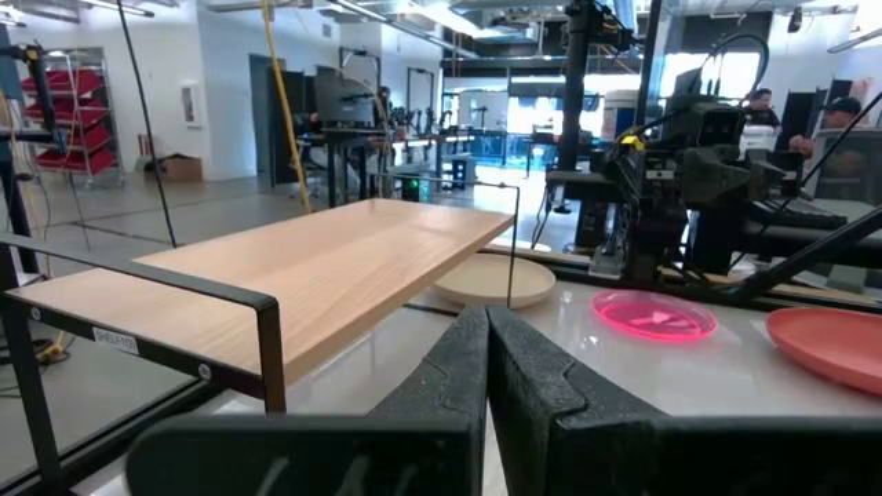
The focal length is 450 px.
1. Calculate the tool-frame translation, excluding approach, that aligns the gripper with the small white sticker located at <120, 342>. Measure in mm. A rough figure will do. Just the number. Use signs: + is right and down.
[-169, 60]
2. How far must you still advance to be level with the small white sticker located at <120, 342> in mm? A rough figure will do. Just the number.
91
